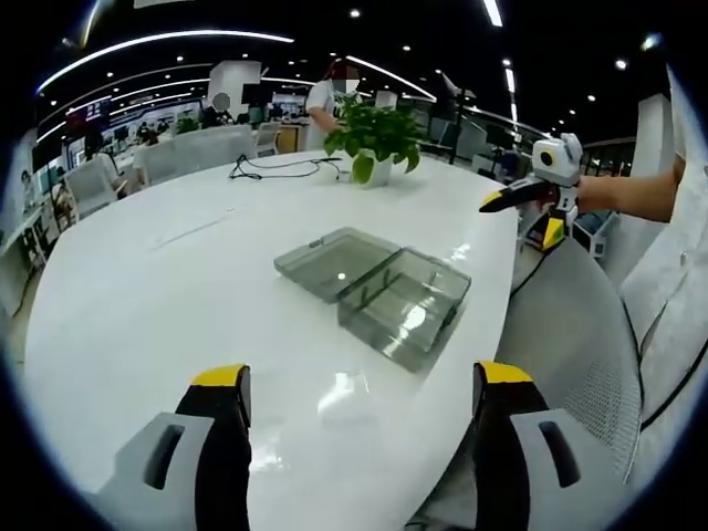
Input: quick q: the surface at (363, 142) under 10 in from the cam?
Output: No.
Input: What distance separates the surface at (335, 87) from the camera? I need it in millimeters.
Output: Around 1285 mm.
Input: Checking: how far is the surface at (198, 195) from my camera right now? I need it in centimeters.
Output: Around 57.7 cm.
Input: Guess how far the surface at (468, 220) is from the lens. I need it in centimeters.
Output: Around 64.2 cm.
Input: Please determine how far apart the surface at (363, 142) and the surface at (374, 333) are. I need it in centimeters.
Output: Around 61.6 cm.
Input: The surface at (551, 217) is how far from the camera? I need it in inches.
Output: Around 9.9 in.
